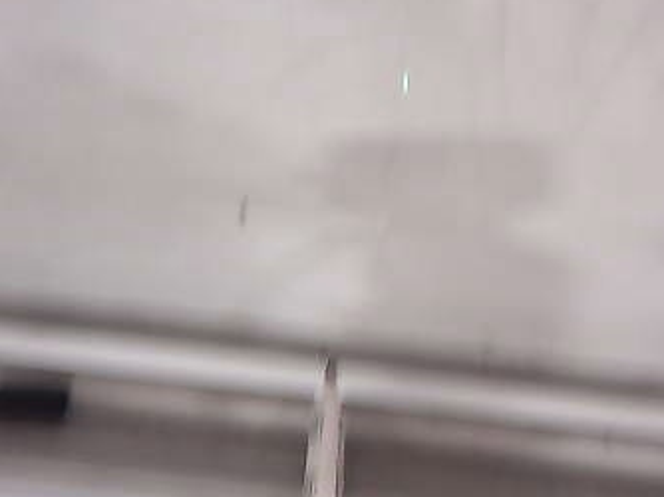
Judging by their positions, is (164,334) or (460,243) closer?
(460,243)

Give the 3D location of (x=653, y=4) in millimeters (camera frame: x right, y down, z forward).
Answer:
(99, -75, 282)

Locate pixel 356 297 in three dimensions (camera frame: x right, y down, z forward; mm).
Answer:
(10, 20, 368)

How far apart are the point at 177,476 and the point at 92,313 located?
8.1cm

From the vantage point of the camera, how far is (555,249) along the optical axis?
34.1cm

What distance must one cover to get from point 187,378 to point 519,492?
15.4cm

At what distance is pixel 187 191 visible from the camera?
34.8 centimetres

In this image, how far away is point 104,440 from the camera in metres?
0.383

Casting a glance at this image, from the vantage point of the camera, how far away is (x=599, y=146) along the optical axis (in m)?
0.312

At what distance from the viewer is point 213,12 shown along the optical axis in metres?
0.304

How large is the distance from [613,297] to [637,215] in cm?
3.9

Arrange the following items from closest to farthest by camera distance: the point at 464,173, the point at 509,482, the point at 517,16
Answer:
the point at 517,16
the point at 464,173
the point at 509,482

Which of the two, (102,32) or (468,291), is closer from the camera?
(102,32)

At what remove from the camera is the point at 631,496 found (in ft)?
1.214

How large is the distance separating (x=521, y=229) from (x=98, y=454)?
19.6 centimetres

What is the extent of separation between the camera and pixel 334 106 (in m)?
0.318

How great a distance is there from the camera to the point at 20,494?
14.40 inches

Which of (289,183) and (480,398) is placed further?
(480,398)

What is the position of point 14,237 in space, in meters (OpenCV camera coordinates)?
(-0.129, -0.004, 0.374)

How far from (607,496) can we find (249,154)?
0.203m

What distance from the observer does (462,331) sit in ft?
1.219

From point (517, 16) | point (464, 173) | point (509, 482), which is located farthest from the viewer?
point (509, 482)

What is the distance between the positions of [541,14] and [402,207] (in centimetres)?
8.7
